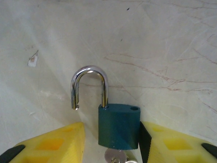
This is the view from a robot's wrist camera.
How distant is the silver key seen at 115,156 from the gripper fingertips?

~1.8 cm.

